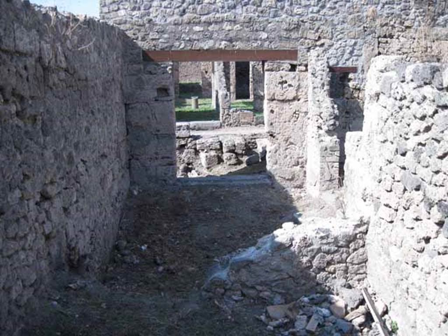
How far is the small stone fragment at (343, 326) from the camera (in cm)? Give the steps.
Edge pixels: (335, 326), (353, 326)
Physical size ≈ 14.6 cm
Apparent size = 353 - 335 = 18 px
Focal length ≈ 550 px
Depth = focal length · physical size / apparent size = 550 · 14.6 / 18 = 446.1 cm
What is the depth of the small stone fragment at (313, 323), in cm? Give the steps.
Edge pixels: (318, 315), (308, 331)
Physical size ≈ 16.0 cm
Apparent size = √((318 - 308)² + (331 - 315)²) = 19 px
Depth = focal length · physical size / apparent size = 550 · 16.0 / 19 = 463.2 cm
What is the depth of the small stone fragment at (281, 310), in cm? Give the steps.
Edge pixels: (267, 314), (297, 310)
Physical size ≈ 26.1 cm
Apparent size = √((297 - 267)² + (314 - 310)²) = 30 px
Depth = focal length · physical size / apparent size = 550 · 26.1 / 30 = 478.5 cm
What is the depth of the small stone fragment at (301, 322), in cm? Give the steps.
Edge pixels: (300, 315), (300, 329)
Physical size ≈ 12.3 cm
Apparent size = 329 - 315 = 14 px
Depth = focal length · physical size / apparent size = 550 · 12.3 / 14 = 483.2 cm
